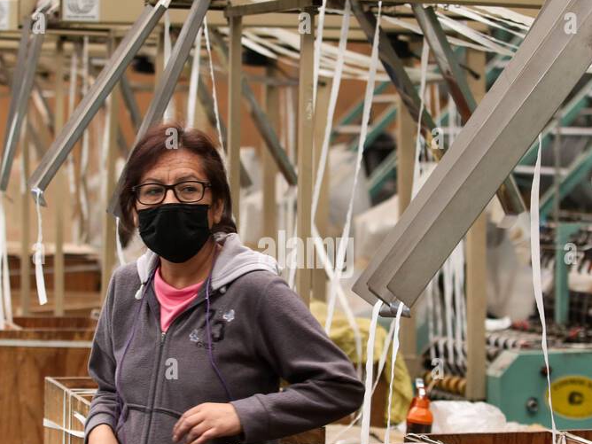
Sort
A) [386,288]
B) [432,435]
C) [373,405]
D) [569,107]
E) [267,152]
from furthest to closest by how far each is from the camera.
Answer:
[569,107]
[267,152]
[373,405]
[432,435]
[386,288]

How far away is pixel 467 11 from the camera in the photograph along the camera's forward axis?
14.8 feet

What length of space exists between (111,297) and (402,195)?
232cm

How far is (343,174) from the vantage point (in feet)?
32.7

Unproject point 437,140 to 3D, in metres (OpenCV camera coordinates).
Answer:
(0.41, -0.23, 4.16)

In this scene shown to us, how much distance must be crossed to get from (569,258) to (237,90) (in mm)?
2345

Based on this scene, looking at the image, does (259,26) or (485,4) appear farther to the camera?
(259,26)

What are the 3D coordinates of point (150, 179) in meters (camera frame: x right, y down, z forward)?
(-0.31, -0.09, 3.04)

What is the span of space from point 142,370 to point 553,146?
690 cm

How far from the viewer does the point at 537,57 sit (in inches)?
81.9

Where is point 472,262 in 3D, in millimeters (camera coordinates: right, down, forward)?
(616, 142, 5019)

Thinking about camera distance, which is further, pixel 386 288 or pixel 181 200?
pixel 181 200

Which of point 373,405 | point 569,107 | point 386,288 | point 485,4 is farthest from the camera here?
point 569,107

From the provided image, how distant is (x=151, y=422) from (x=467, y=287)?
2.29 m

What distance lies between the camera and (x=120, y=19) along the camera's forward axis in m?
5.12

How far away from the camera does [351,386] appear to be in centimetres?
295

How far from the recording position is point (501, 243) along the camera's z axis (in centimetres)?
773

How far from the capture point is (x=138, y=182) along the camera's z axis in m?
3.07

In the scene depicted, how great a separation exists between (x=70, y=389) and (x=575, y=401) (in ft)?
9.04

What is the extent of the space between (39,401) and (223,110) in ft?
22.6

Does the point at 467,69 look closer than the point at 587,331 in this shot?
Yes

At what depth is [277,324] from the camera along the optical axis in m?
2.95

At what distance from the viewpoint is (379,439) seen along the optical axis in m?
3.91
